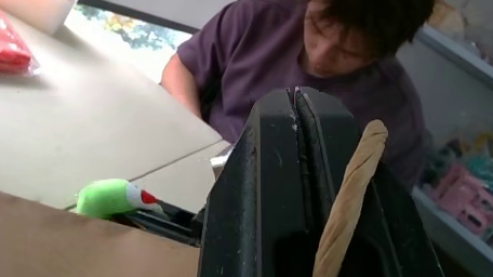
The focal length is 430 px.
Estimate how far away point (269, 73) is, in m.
0.906
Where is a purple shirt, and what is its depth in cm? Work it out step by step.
Pixel: (248, 48)
Edges: (179, 47), (420, 108)
Size in pixels = √((420 - 179)² + (108 - 47)²) = 249 px
True size ≈ 54.0 cm
Depth = focal length × true size / size in pixels = 430 × 54.0 / 249 = 93.3 cm
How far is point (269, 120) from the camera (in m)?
0.077
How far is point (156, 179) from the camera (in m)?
0.468
